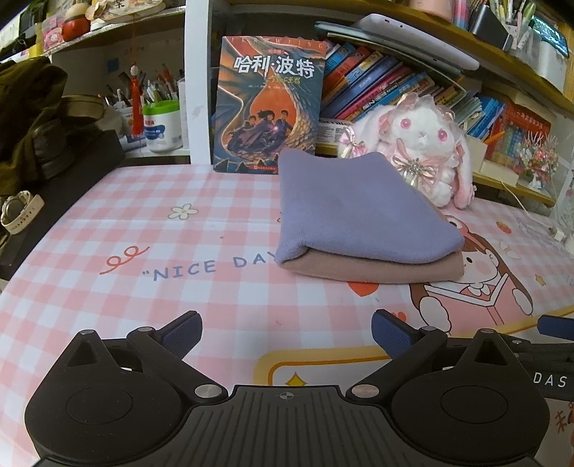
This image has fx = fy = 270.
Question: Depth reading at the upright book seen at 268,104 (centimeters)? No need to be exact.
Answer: 36 centimeters.

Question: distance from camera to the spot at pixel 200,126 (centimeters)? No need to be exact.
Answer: 40 centimeters.

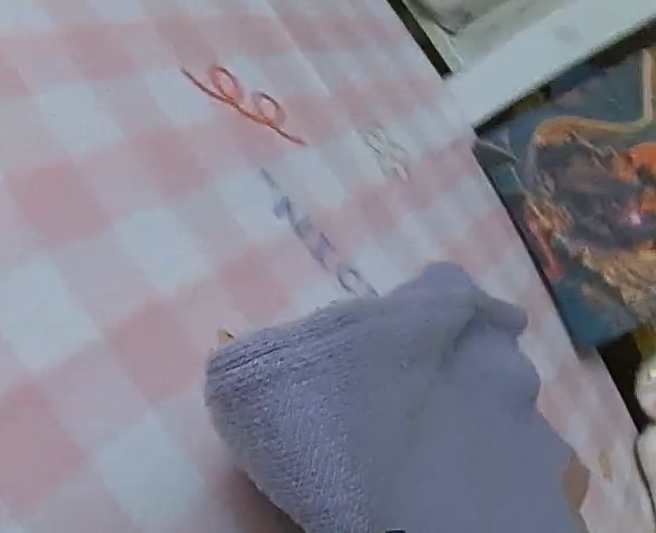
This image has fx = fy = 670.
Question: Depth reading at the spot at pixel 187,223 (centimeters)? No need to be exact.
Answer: 22 centimeters.

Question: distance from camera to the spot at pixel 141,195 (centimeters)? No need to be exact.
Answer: 21 centimeters.

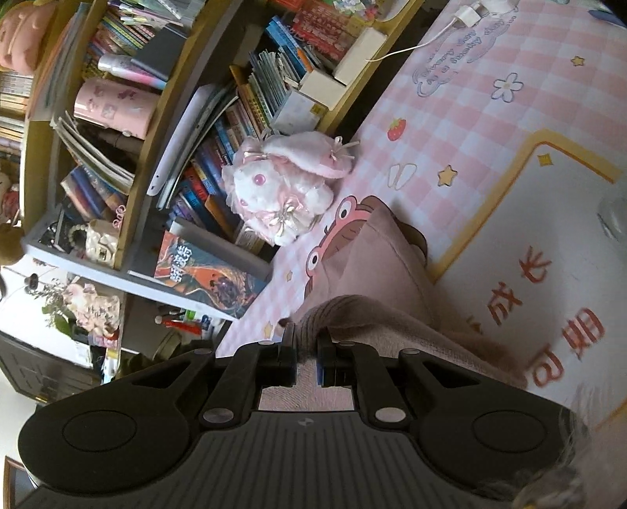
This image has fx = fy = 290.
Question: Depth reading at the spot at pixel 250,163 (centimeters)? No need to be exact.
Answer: 43 centimeters.

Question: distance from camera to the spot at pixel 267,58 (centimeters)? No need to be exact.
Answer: 44 centimeters.

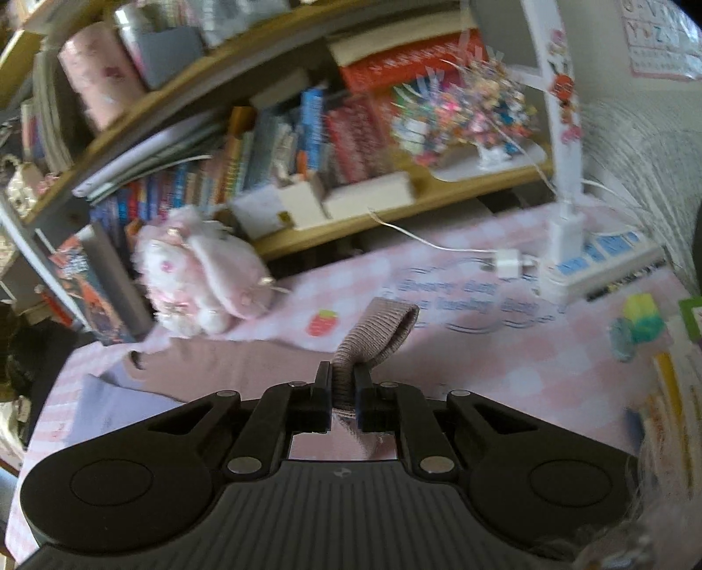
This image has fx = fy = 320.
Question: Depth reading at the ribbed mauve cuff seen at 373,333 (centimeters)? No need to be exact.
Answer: 15 centimeters.

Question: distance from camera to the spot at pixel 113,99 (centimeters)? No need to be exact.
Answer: 30 centimeters.

